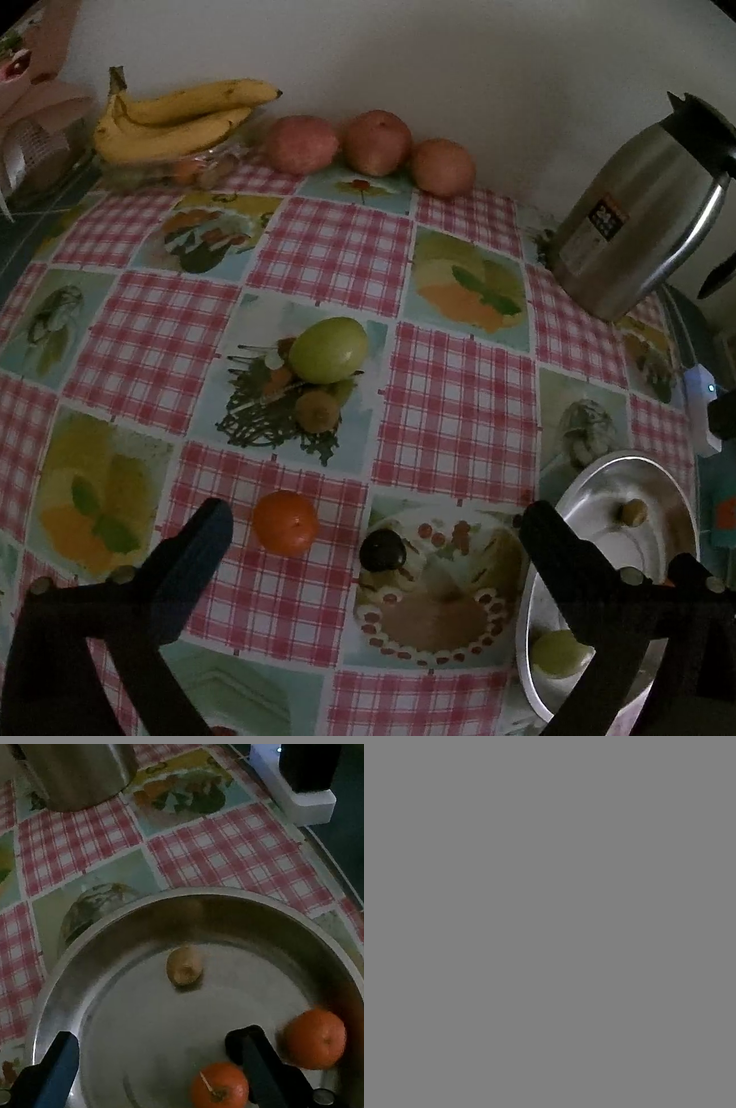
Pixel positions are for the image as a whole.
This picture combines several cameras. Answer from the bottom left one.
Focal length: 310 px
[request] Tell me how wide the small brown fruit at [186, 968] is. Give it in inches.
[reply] My estimate is 1.0 inches.
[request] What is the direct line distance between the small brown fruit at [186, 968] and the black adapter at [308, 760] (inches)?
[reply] It comes to 7.7 inches.
